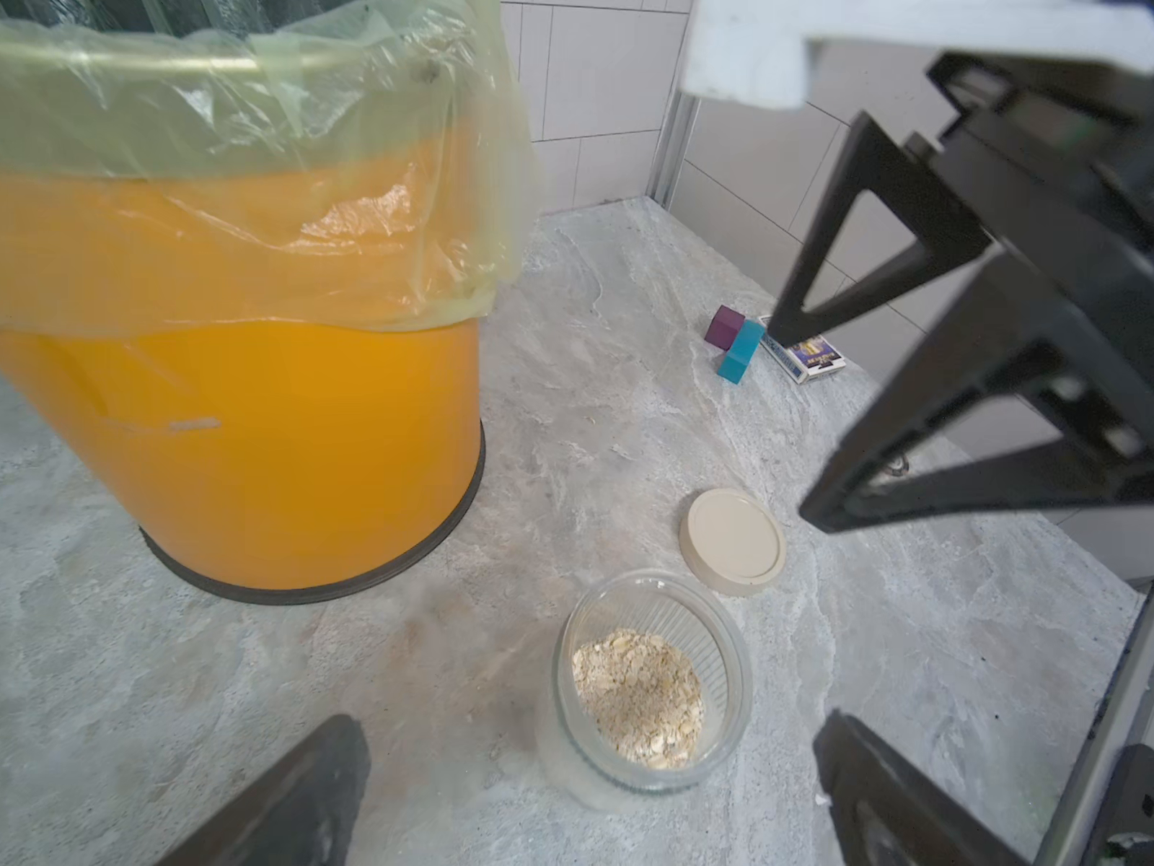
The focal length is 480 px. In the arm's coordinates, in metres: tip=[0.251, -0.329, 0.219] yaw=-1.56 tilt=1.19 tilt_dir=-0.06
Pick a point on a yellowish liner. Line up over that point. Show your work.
Yellowish liner: at (185, 99)
Where the gripper would land: (522, 836)
Error right in the picture ≈ -0.109 m
Error up in the picture ≈ 0.111 m
Picture right, in the arm's axes = (cos(yaw), sin(yaw)) = (cos(-1.56), sin(-1.56)) = (0.011, -1.000)
Picture up, in the arm's axes = (-sin(yaw), cos(yaw)) = (1.000, 0.011)
Move = error right × picture right + error up × picture up = -0.109 × (0.011, -1.000) + 0.111 × (1.000, 0.011) = (0.110, 0.110) m
Goal = tip + move = (0.251, -0.329) + (0.110, 0.110) = (0.361, -0.219) m
Length of the move = √(0.110² + 0.110²) = 0.156 m
Lined up to begin with (within 0.02 m)? 0.156 ≥ 0.02, so no
